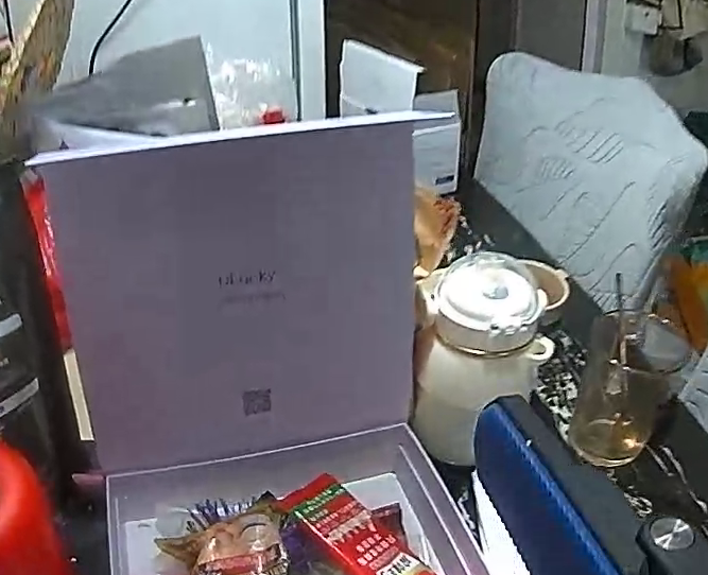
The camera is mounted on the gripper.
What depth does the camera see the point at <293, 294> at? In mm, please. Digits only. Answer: 402
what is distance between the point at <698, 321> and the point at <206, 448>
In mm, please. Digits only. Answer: 1399
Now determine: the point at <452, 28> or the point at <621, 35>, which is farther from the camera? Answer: point at <621, 35>
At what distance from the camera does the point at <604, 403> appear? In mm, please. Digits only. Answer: 481
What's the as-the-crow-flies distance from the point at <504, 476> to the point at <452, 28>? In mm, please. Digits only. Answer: 1366
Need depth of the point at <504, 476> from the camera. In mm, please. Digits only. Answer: 108
